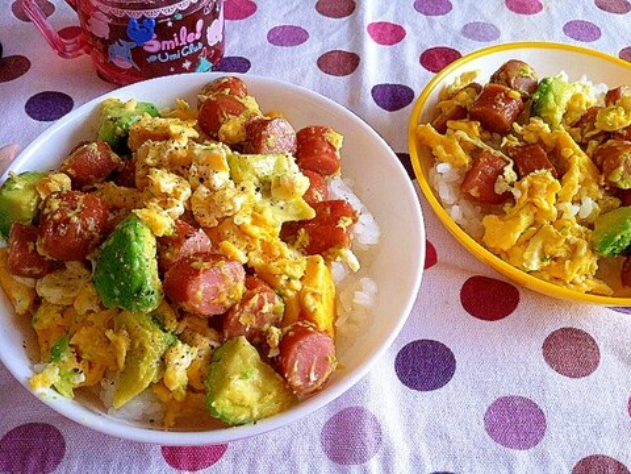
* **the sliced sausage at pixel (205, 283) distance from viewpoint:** 39.6 cm
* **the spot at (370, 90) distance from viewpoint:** 55.4 cm
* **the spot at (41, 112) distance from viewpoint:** 53.4 cm
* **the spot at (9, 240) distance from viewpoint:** 42.2 cm
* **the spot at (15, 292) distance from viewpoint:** 41.8 cm
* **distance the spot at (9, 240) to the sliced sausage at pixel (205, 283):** 7.9 cm
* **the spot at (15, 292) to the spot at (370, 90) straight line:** 21.1 cm
